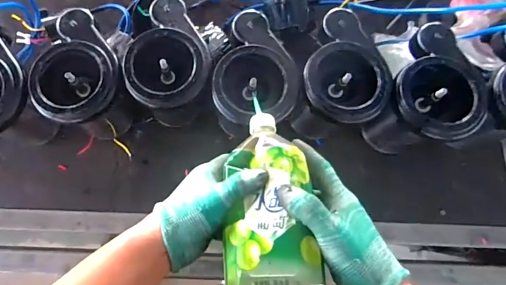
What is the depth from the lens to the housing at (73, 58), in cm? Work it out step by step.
Opposite edges: (75, 7), (74, 124)
Real size parallel to the image plane ≈ 16.8 cm
Apparent size = √((75 - 74)² + (124 - 7)²) = 117 px
Focal length ≈ 360 px
Depth = focal length × real size / apparent size = 360 × 16.8 / 117 = 51.7 cm
